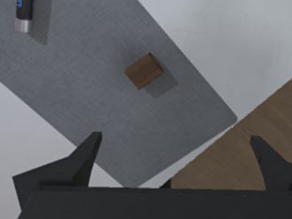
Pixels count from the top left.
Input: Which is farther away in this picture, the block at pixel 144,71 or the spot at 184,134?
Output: the spot at 184,134
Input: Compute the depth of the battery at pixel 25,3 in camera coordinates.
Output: 0.347 m
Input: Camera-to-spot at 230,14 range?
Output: 0.345 m
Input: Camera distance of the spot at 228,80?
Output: 0.387 m
